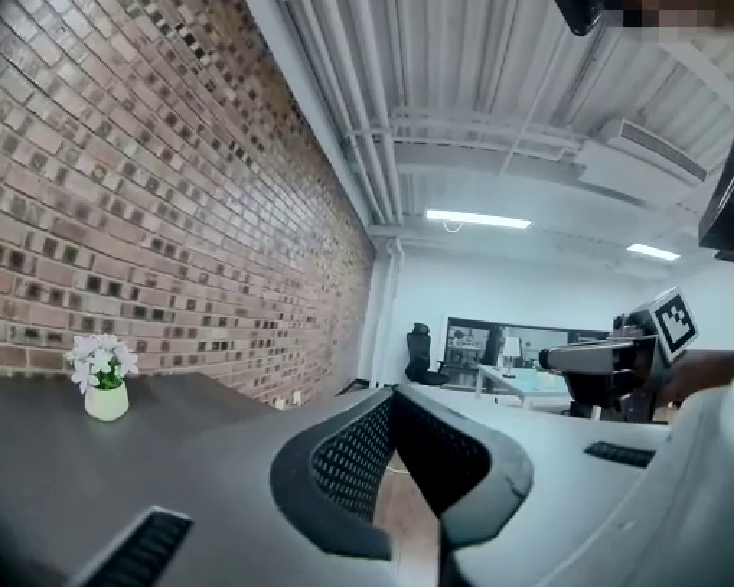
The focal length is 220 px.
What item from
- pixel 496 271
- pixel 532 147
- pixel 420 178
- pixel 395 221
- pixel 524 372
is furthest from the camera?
pixel 496 271

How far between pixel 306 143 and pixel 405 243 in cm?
218.6

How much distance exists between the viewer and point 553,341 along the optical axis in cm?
295.6

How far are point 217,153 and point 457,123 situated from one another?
1599 millimetres

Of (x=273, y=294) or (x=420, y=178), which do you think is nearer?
(x=273, y=294)

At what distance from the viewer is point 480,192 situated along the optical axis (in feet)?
7.641

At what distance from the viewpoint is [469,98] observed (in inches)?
49.33

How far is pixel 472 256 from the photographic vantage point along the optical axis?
3340mm

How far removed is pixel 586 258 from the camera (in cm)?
234.8

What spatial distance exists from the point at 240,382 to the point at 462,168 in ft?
8.016

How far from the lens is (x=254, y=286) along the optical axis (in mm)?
1187

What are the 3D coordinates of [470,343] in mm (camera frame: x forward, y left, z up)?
(3270, -1670, -852)

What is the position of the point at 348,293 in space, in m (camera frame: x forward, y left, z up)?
(2.758, 0.237, -0.001)

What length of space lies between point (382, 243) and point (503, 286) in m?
2.196

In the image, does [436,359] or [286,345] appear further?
[436,359]

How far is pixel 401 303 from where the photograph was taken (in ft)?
11.365

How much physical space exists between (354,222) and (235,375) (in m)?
2.039

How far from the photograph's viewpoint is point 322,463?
58 millimetres

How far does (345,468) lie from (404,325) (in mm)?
3427

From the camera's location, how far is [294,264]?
1.546 m

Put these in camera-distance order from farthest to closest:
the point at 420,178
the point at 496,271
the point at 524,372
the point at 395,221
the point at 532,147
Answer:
the point at 496,271 > the point at 395,221 > the point at 420,178 > the point at 524,372 > the point at 532,147

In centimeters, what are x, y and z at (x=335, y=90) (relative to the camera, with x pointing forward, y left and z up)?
(109.5, 25.3, 132.5)

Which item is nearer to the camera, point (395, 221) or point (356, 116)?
point (356, 116)
